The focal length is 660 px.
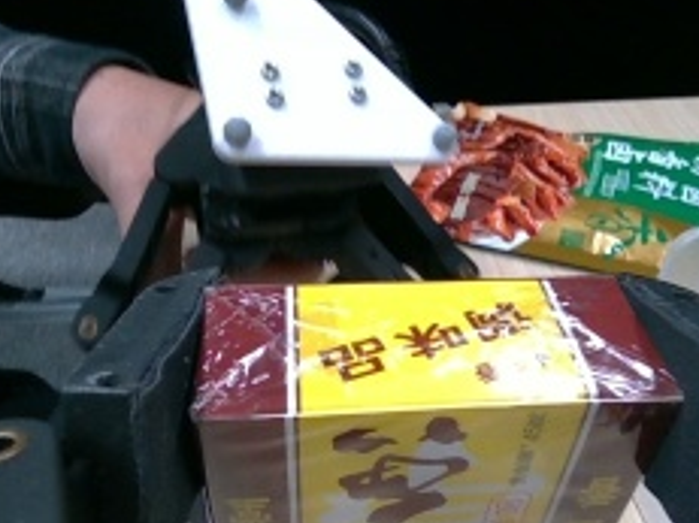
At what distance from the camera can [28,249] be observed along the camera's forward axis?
1484mm

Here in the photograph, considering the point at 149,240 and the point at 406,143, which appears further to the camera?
the point at 149,240

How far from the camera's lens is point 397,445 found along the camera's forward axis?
7.7cm

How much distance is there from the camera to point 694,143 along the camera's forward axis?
0.438 meters

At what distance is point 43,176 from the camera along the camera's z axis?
0.940 ft

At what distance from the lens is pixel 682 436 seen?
78 millimetres

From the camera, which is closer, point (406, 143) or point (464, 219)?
point (406, 143)

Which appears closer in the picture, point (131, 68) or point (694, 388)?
point (694, 388)

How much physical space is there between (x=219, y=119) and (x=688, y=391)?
0.112 metres

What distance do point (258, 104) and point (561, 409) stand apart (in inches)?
4.14

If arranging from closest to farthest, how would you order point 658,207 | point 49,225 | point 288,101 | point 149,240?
point 288,101, point 149,240, point 658,207, point 49,225

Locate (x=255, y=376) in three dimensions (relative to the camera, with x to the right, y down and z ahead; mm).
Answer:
(-11, 13, 77)

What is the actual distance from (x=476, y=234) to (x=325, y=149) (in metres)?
0.225

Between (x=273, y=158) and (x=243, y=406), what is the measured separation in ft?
0.294

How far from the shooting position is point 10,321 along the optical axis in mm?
1322

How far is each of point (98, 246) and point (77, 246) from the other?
4.9cm

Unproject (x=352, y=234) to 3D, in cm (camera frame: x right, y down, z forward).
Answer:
(0.1, -0.9, 21.6)

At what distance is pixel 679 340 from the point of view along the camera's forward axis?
0.079 meters

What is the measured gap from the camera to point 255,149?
0.498 ft

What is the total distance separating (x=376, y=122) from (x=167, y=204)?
0.235 ft

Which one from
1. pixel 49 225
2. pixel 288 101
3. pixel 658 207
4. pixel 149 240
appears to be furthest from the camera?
pixel 49 225

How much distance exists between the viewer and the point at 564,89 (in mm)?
877

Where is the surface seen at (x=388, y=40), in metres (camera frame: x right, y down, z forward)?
(0.011, -0.064, 0.191)
